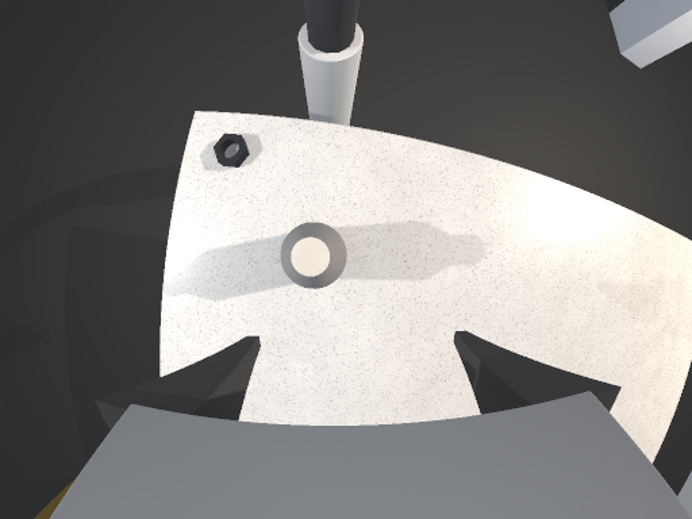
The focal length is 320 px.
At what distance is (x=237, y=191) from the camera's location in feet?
1.25

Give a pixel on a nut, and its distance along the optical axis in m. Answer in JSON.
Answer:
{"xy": [226, 145], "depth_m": 0.371}

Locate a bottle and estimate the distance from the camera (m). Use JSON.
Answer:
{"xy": [314, 256], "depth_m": 0.242}

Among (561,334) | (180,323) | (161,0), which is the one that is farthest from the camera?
(161,0)

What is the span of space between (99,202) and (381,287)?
4.607 ft

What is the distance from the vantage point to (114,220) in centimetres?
113.6

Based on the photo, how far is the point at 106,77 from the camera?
109.9 cm

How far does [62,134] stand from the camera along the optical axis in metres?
1.10

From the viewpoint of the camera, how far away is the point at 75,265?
3.705ft

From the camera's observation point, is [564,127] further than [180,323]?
Yes

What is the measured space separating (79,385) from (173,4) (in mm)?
2026

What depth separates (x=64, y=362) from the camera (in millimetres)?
1139

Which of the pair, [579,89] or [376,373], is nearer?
[376,373]

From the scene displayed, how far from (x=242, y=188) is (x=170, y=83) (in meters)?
1.21

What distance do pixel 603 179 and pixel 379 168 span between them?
5.189 ft

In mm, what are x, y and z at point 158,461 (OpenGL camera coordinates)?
(-32, -35, -41)

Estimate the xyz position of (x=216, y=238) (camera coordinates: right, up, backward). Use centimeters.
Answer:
(-16.4, 2.7, -38.2)

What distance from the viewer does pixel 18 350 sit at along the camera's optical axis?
1.11m

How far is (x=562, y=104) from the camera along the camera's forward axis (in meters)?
1.22
